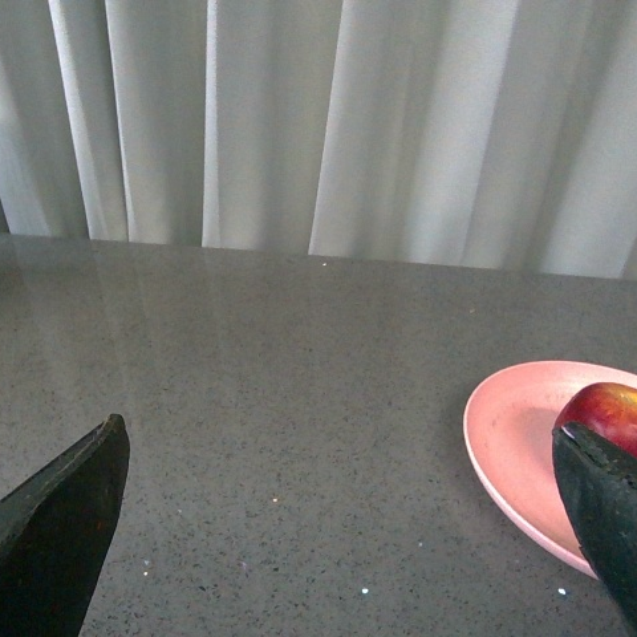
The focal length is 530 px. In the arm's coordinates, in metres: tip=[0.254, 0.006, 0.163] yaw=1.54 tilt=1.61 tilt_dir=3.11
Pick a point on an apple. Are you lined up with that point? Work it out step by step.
Apple: pixel (621, 422)
Going straight down, the gripper lands: below the picture
Gap right in the picture ≈ 0.224 m
Gap up in the picture ≈ 0.207 m
Picture right, in the arm's axes = (cos(yaw), sin(yaw)) = (cos(1.54), sin(1.54)) = (0.031, 1.000)
Picture up, in the arm's axes = (-sin(yaw), cos(yaw)) = (-1.000, 0.031)
Move = gap right × picture right + gap up × picture up = 0.224 × (0.031, 1.000) + 0.207 × (-1.000, 0.031) = (-0.200, 0.230) m
New position = tip + move = (0.254, 0.006) + (-0.200, 0.230) = (0.054, 0.236) m
Distance to move = √((-0.200)² + 0.230²) = 0.305 m
Lined up (within 0.02 m)? 0.305 ≥ 0.02, so no
